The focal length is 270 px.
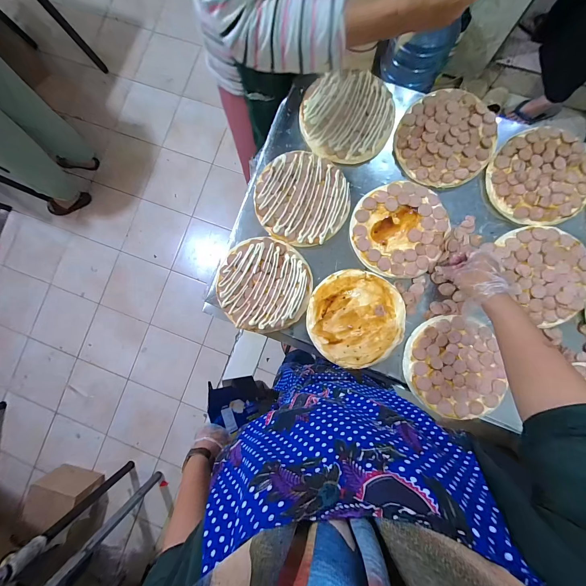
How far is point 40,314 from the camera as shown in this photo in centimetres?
159.6

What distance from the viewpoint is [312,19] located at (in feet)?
1.213

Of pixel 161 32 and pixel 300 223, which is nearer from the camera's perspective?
pixel 300 223

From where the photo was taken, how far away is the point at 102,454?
147.2 cm

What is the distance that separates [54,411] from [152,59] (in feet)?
7.128

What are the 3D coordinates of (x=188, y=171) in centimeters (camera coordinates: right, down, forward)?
(-58.3, -68.0, 153.0)

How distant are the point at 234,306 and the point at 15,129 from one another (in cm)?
150.6

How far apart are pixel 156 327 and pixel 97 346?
36.1 centimetres

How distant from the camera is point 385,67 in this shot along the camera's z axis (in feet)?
4.138

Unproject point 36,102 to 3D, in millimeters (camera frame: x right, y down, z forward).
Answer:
(-1196, -890, 1274)

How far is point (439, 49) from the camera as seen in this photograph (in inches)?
46.89

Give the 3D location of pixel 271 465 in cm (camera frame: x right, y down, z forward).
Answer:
(-1.9, 14.7, 23.2)

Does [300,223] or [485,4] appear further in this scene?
[485,4]

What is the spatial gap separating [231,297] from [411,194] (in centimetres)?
43.7

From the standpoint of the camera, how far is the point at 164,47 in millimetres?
1678

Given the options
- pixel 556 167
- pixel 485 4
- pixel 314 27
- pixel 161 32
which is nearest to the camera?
pixel 314 27

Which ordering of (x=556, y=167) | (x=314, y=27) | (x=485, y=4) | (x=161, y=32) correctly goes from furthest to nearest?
(x=161, y=32) → (x=485, y=4) → (x=556, y=167) → (x=314, y=27)

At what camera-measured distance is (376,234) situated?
57.3 cm

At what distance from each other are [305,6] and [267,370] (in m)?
1.294

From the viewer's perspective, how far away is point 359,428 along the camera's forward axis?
0.824ft

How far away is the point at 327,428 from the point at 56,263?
78.41 inches

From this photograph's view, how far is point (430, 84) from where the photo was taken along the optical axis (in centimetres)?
134.7

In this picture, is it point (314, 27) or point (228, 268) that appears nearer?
point (314, 27)
